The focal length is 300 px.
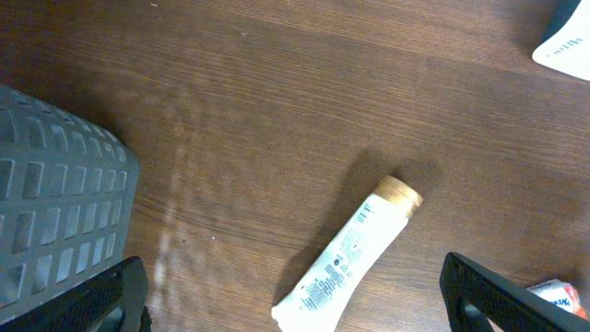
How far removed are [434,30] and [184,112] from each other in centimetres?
32.2

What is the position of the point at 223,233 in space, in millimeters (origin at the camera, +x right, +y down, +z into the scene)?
(-86, 81, 360)

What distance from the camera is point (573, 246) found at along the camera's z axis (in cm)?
33.7

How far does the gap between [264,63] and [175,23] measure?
0.127 m

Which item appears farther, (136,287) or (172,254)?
(172,254)

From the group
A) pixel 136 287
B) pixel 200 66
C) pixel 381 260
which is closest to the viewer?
pixel 136 287

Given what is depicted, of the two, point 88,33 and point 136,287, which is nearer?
point 136,287

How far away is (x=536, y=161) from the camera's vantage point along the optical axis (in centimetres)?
34.5

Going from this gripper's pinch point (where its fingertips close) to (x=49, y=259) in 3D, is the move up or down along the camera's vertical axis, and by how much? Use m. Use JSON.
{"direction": "down", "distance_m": 0.039}

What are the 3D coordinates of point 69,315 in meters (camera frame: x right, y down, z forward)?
(-0.049, 0.032, 0.064)

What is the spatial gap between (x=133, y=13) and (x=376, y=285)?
455 mm

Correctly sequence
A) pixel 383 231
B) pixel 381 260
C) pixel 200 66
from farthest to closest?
pixel 200 66 → pixel 381 260 → pixel 383 231

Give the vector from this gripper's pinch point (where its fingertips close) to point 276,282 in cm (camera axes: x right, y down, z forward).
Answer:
(-2.2, 10.3, 25.7)

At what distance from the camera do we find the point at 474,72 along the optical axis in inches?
13.99

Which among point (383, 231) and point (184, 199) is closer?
point (383, 231)

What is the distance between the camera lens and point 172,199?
1.199ft

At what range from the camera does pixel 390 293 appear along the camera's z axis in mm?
345

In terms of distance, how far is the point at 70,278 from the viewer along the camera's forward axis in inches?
10.26

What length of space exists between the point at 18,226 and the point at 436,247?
0.382 m

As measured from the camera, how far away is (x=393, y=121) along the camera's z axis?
35.7 centimetres

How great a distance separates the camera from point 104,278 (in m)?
0.076

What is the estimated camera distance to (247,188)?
36.1 centimetres

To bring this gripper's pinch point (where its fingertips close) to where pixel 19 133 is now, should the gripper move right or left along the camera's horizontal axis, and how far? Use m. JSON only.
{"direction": "left", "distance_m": 0.178}

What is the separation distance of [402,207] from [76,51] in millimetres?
445

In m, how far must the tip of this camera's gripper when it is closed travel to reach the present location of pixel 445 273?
0.048

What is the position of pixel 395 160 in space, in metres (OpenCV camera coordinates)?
(0.119, -0.007, 0.354)

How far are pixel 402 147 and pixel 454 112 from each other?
0.245 ft
